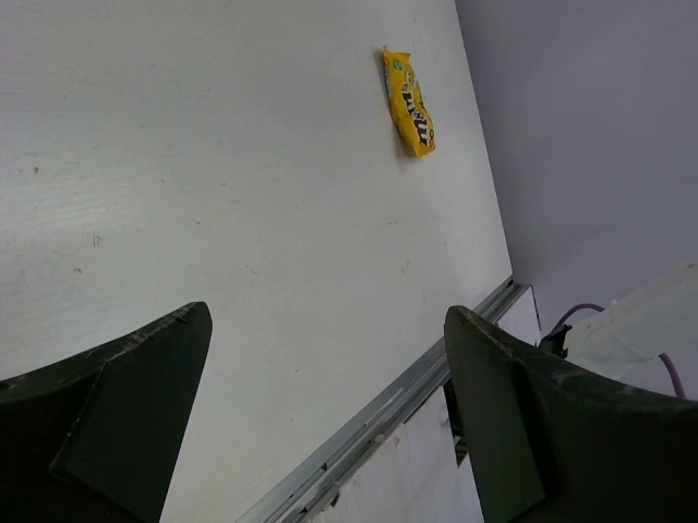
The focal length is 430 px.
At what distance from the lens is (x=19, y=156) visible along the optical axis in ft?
0.705

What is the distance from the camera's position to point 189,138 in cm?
29.1

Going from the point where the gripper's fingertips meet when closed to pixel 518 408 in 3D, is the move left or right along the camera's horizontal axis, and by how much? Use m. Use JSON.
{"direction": "right", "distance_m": 0.042}

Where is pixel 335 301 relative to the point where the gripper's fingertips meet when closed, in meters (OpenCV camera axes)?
(0.000, 0.015, 0.238)

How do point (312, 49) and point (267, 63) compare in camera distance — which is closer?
point (267, 63)

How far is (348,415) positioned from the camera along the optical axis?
0.384 metres

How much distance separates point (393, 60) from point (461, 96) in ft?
0.752

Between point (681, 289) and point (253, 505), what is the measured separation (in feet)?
1.340

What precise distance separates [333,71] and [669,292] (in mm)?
383

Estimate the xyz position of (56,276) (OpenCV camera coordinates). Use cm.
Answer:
(-14.9, 0.5, 22.2)

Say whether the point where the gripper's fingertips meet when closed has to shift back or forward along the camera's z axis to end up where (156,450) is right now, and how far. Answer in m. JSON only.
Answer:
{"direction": "back", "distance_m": 0.041}

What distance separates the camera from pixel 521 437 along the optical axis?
8.6 cm

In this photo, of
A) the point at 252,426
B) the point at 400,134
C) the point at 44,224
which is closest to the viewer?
the point at 44,224

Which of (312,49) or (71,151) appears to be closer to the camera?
(71,151)

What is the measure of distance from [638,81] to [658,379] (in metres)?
0.483

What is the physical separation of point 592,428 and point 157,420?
3.81 inches

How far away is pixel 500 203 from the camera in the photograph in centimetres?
78.9

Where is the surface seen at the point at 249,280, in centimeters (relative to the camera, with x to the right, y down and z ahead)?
(-6.8, 1.1, 31.7)

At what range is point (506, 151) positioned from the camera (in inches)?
29.81

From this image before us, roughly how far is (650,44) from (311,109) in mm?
548

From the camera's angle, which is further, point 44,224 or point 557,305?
point 557,305

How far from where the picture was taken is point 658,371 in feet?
2.328

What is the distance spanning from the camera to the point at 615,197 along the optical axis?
68.3 centimetres

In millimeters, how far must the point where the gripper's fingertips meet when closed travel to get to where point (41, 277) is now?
162

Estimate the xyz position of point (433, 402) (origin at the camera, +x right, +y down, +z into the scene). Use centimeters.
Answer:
(10.8, 15.9, 49.5)

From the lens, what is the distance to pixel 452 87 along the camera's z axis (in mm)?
642

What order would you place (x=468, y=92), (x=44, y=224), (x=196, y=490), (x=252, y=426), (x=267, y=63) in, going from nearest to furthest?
1. (x=44, y=224)
2. (x=196, y=490)
3. (x=252, y=426)
4. (x=267, y=63)
5. (x=468, y=92)
